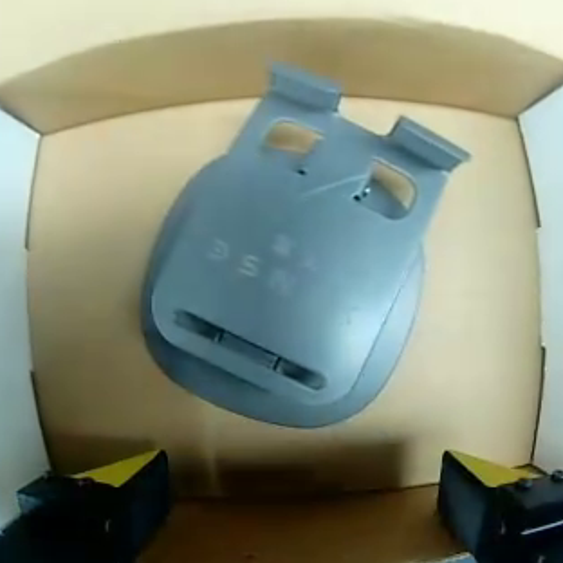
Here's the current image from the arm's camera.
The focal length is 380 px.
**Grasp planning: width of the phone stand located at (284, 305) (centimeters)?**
Around 8.4 centimeters across.

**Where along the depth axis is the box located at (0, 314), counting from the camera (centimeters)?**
Maybe 9.7 centimeters.

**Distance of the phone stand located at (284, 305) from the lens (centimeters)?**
It's roughly 9.8 centimeters from the lens.

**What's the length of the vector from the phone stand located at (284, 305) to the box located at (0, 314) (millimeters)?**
About 96 millimeters, straight-line.

